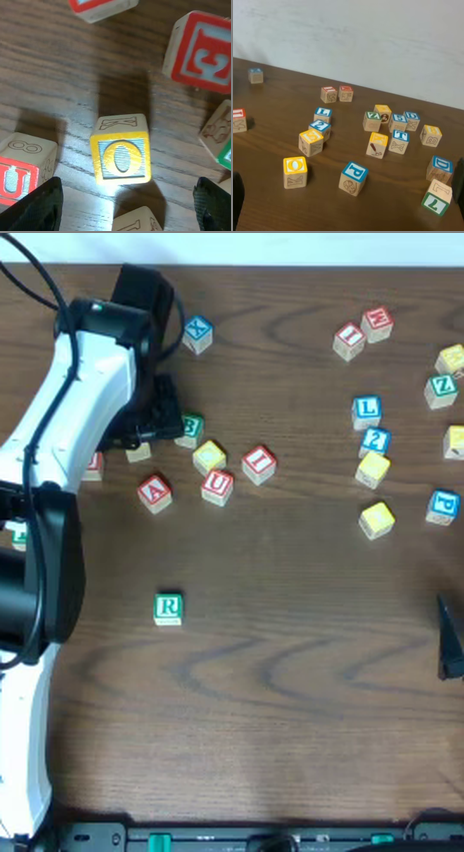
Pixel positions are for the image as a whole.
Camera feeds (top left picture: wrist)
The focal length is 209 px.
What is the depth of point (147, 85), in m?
0.124
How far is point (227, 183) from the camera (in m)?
0.139
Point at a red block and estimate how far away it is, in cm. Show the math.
Pixel: (208, 51)
Opposite edges: (198, 86), (218, 16)
Size in the image = sqrt((218 - 198)**2 + (86 - 16)**2) = 73 px
Real size ~ 3.0 cm
Distance from the camera = focal length * real size / size in the image = 209 * 3.0 / 73 = 8.6 cm
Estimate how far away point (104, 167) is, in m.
0.107
